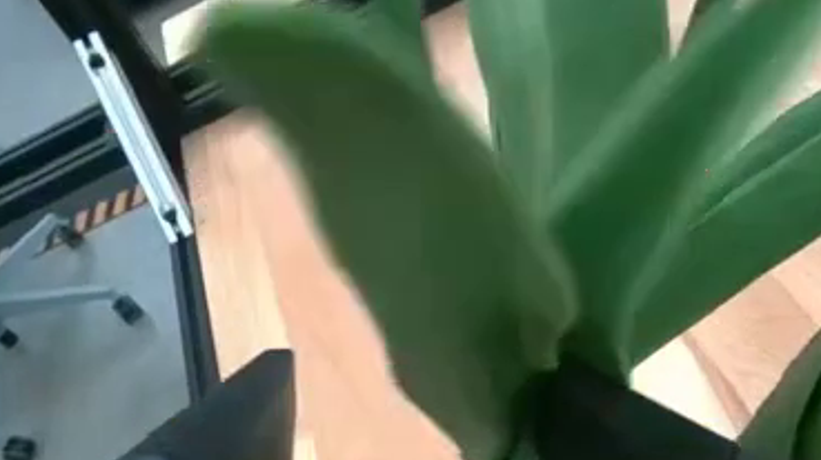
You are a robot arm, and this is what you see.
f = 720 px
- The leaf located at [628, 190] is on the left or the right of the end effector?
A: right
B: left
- A
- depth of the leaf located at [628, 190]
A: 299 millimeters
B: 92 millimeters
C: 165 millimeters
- B
